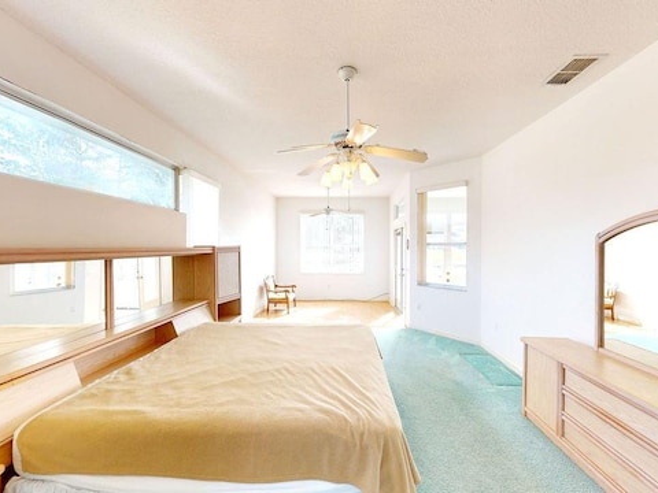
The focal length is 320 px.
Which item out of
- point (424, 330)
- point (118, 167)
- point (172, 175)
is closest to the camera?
point (118, 167)

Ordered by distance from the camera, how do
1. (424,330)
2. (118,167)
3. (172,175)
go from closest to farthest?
(118,167)
(172,175)
(424,330)

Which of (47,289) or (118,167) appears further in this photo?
(118,167)

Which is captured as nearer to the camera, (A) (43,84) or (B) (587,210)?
(A) (43,84)

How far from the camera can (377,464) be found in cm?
136

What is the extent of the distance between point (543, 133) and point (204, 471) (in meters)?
3.76

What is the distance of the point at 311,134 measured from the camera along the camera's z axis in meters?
3.61

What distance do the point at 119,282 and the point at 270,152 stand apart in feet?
8.27

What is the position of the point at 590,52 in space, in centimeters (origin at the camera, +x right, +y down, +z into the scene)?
(169, -125, 204)

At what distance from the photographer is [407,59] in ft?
7.00

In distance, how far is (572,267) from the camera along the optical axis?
2.70 meters

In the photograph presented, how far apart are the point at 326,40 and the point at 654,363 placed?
9.08 ft

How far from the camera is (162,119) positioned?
3319 mm

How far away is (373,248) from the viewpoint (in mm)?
8333

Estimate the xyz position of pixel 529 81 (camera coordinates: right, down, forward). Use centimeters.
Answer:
(153, -126, 242)

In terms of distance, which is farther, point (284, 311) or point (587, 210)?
point (284, 311)

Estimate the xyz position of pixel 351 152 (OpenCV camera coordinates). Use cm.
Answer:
(17, -66, 228)

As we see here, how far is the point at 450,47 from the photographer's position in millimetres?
1994

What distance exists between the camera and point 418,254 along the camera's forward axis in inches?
214

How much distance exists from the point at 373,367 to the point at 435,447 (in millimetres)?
782

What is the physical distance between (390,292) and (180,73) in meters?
6.84

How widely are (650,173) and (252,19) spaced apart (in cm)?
260

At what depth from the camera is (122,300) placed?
271cm
